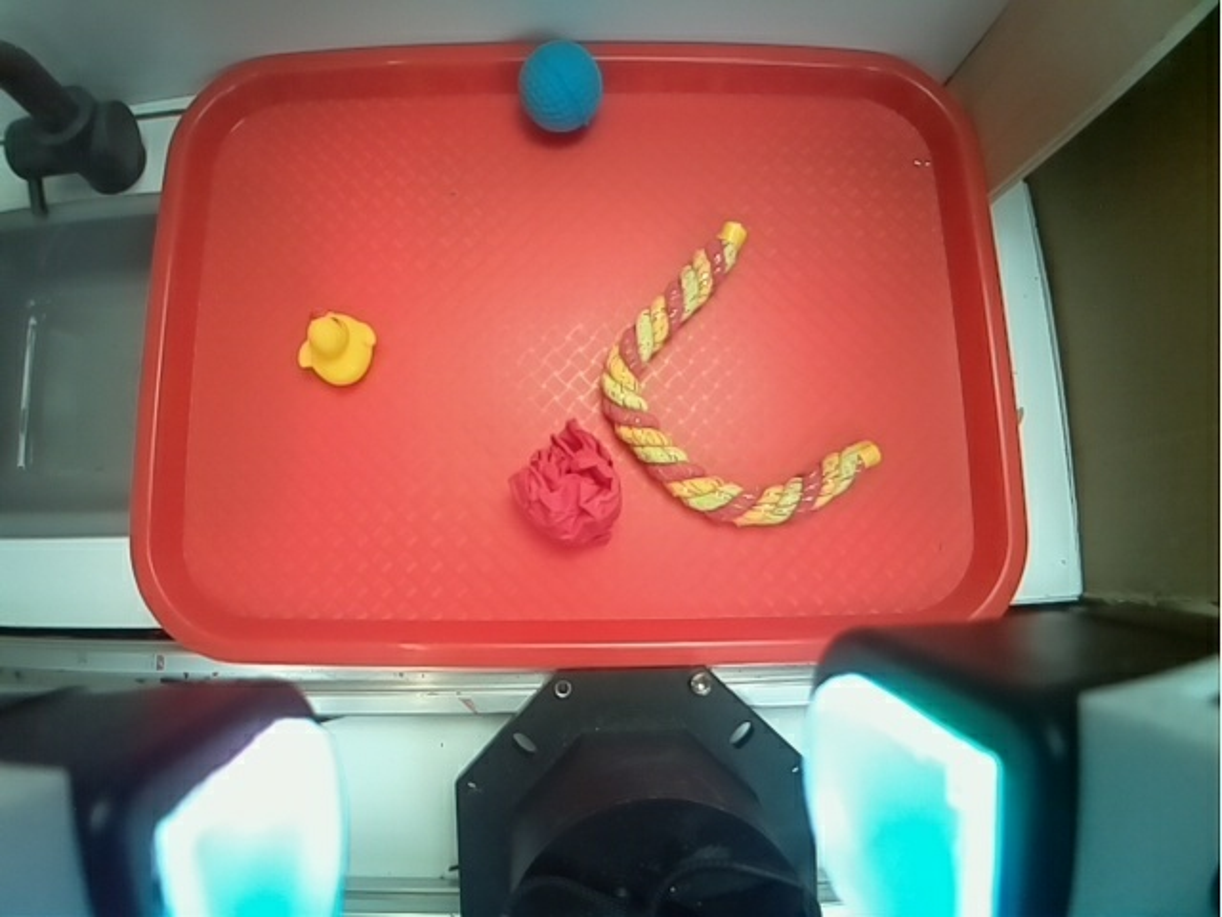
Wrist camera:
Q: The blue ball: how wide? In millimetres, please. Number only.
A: 41
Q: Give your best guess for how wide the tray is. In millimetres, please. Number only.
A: 263
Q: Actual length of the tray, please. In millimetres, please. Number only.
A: 421
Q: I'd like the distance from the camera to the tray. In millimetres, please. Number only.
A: 297
